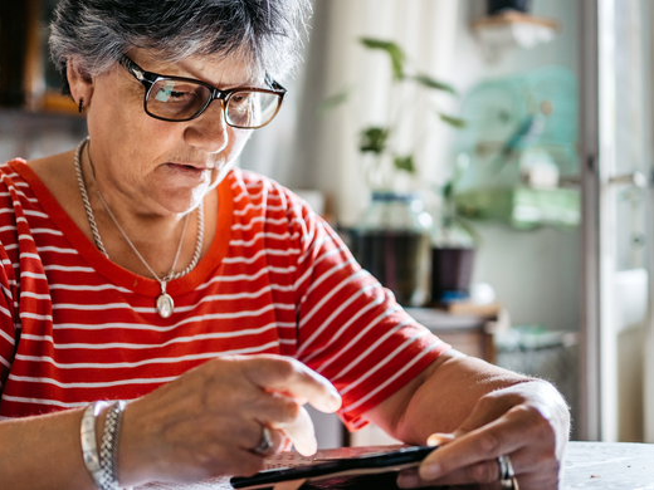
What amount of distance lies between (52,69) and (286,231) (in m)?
2.25

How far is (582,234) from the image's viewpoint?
220 cm

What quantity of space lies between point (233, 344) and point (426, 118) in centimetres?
217

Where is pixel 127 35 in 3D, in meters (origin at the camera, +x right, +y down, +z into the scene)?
(-0.24, -0.25, 0.88)

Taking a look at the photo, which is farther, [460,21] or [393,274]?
[460,21]

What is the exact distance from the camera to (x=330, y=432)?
6.44ft

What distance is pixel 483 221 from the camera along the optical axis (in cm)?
342

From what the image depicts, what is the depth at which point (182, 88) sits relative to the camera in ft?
2.93

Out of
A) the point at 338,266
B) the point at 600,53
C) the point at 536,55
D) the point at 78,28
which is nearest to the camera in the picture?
the point at 78,28

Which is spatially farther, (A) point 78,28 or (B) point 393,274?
(B) point 393,274

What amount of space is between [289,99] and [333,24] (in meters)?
0.36

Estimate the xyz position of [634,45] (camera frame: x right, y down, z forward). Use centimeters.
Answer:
(94, -61, 231)

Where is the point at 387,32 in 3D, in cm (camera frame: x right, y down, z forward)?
(25, -86, 301)

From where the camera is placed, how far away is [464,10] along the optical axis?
11.3 feet

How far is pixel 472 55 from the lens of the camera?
11.4 ft

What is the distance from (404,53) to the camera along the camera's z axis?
285 centimetres

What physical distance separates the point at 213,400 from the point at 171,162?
41 cm

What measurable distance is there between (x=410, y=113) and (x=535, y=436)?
7.90ft

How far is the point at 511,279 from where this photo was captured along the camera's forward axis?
3494mm

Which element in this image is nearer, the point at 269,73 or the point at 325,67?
the point at 269,73

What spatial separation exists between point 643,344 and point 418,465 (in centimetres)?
198

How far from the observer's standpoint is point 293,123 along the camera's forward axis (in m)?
2.99

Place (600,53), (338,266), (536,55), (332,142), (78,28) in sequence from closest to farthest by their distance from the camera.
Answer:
(78,28), (338,266), (600,53), (332,142), (536,55)
